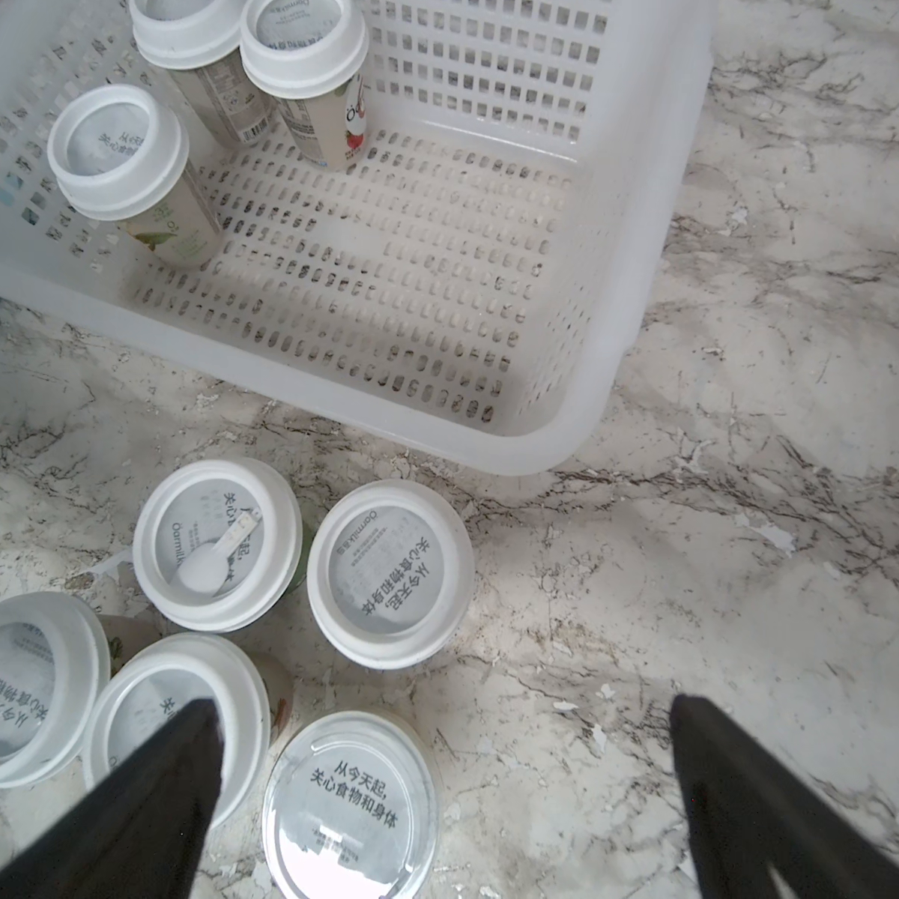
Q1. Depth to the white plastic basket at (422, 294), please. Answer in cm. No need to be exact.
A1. The camera is 32 centimetres from the white plastic basket at (422, 294).

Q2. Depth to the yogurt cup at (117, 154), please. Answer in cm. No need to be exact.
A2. The camera is 27 centimetres from the yogurt cup at (117, 154).

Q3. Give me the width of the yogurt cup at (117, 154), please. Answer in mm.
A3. 61 millimetres, roughly.

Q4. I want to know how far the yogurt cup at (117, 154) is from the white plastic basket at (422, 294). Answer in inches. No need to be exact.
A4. I'd say 7 inches.

